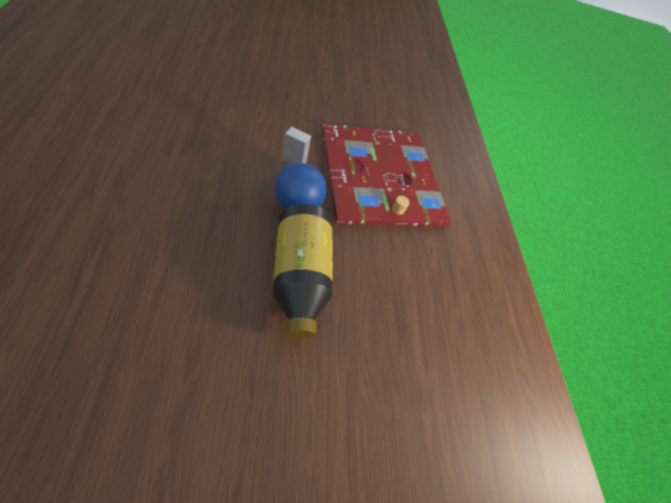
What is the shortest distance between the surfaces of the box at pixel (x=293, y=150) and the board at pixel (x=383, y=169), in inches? 1.5 inches
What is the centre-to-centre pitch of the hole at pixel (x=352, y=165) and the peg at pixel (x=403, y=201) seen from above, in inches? 3.9 inches
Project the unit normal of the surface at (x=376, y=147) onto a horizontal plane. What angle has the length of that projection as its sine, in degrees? 0°
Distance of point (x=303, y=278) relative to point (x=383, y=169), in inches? 10.5 inches
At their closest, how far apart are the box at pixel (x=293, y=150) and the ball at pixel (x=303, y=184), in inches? 0.3 inches
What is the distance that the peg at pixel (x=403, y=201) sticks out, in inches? 0.7 inches
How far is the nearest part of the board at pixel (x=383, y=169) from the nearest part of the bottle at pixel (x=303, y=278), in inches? 1.2 inches
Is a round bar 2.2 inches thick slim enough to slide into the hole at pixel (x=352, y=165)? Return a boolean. False
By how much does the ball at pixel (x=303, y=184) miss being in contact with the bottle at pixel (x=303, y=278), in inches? 0.7 inches
